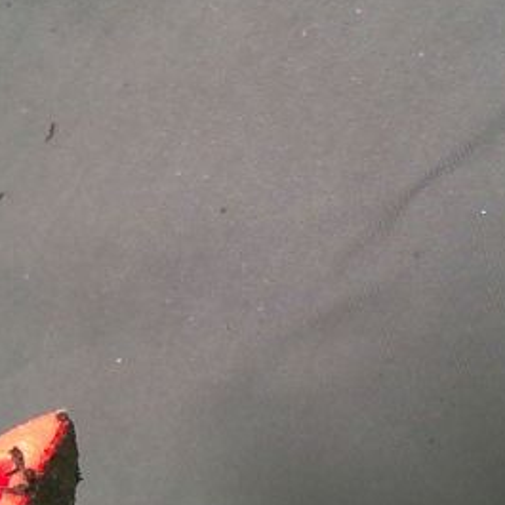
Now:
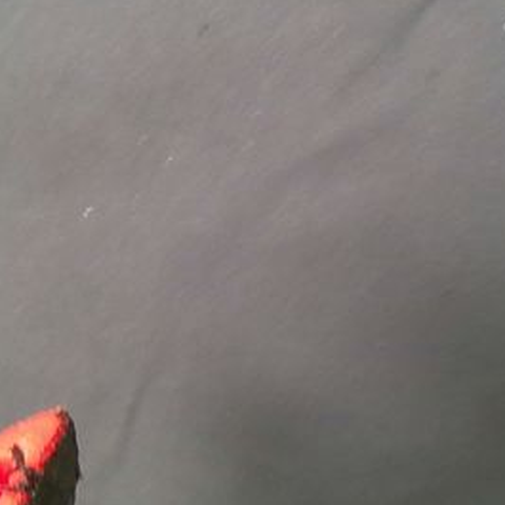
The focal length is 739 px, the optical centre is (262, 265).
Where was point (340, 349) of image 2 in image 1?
[337, 488]
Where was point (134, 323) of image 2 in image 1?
[156, 460]
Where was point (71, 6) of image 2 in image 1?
[111, 188]
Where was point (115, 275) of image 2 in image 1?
[140, 417]
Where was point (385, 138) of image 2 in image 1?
[377, 305]
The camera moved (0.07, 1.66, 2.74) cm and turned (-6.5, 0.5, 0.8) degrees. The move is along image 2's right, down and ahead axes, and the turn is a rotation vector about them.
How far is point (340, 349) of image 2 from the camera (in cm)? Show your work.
Match in image 1: (337, 488)
Lens distortion: small
Corrected for the turn = (337, 488) rotated by (6.5, -0.5, -0.8) degrees = (331, 398)
Disparity in y = 398 − 349 = 49 px
Pixels from centre = 398 − 265 = 133 px
Depth = (focal length × move down − pixels from centre × move ahead) / disparity = (739 × 1.66 − 133 × 2.74) / 49 = (1226.74 − 364.42) / 49 = 862.32 / 49 = 17.6 cm
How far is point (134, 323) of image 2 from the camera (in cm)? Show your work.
Match in image 1: (156, 460)
Lens distortion: small
Corrected for the turn = (156, 460) rotated by (6.5, -0.5, -0.8) degrees = (154, 374)
Disparity in y = 374 − 323 = 51 px
Pixels from centre = 374 − 265 = 109 px
Depth = (focal length × move down − pixels from centre × move ahead) / disparity = (739 × 1.66 − 109 × 2.74) / 51 = (1226.74 − 298.66) / 51 = 928.08 / 51 = 18.2 cm
